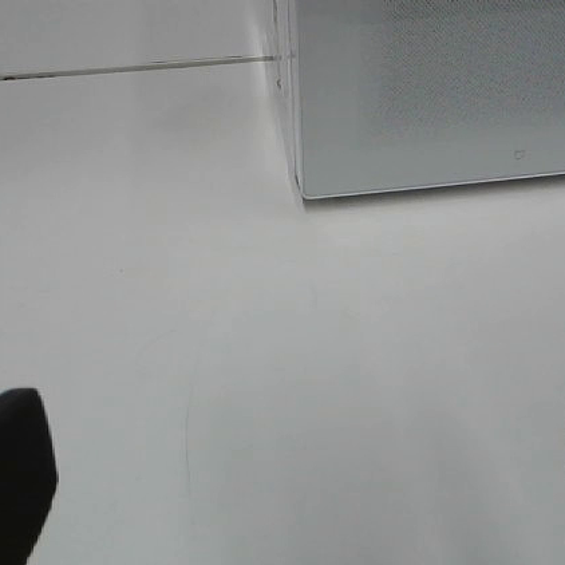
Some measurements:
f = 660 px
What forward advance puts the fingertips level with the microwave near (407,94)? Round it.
That'd be 38 centimetres.
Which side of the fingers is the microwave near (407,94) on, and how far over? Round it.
About 7 centimetres right, I think.
